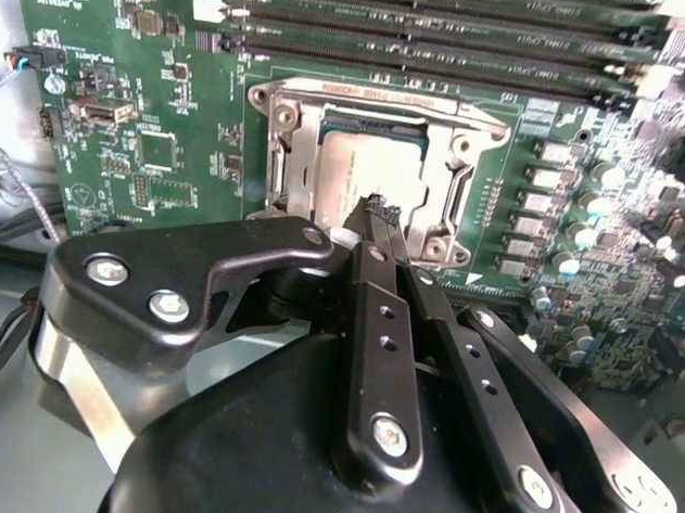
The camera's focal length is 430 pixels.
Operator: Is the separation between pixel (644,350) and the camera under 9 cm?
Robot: no
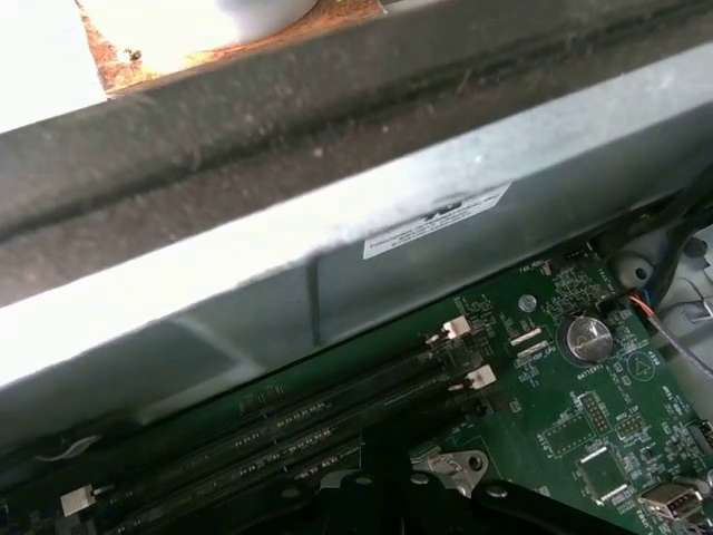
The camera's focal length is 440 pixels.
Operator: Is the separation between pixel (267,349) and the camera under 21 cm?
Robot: yes
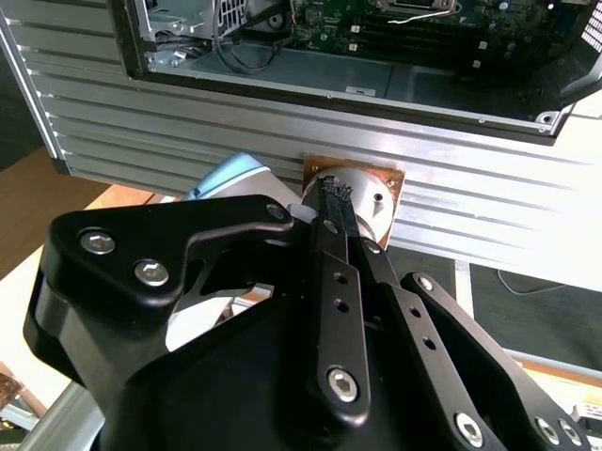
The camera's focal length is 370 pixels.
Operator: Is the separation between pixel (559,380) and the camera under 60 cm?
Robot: no
